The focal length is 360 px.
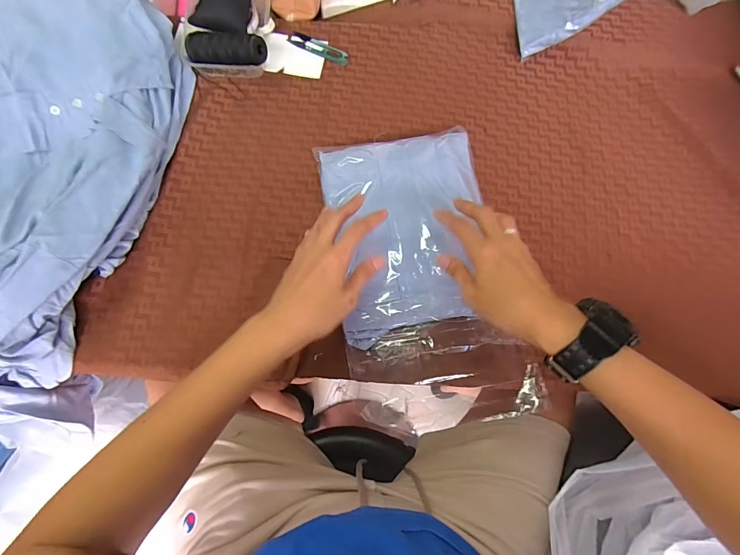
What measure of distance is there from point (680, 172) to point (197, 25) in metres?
0.725

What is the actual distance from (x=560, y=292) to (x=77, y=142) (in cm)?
63.9

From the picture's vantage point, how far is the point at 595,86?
56.2cm

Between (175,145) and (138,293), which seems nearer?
(138,293)

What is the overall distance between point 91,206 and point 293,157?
248mm

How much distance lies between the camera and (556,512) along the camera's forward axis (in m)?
0.371

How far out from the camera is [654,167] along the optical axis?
52.2cm

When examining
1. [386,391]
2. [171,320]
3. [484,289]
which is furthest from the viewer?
[386,391]

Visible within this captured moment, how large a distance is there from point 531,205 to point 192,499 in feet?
1.919

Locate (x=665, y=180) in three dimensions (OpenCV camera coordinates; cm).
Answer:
(41.8, -13.7, 51.5)

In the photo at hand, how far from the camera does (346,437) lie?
58.7 cm

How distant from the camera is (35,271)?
377 millimetres

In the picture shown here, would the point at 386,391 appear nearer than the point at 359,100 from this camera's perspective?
No

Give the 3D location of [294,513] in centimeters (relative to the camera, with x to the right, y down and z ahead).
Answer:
(-8.8, 27.5, 42.4)

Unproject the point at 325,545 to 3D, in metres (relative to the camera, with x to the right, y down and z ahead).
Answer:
(-0.040, 0.240, 0.327)

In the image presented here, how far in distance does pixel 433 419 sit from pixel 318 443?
20.52 inches

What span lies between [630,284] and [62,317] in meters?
0.685

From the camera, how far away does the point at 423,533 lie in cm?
36.9

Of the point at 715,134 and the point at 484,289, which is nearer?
the point at 484,289

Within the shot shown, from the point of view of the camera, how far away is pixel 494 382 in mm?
433

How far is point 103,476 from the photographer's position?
272 mm

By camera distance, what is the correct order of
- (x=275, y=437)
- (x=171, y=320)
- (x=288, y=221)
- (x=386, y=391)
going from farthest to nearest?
(x=386, y=391), (x=275, y=437), (x=288, y=221), (x=171, y=320)

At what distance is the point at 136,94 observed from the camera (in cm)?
47.1
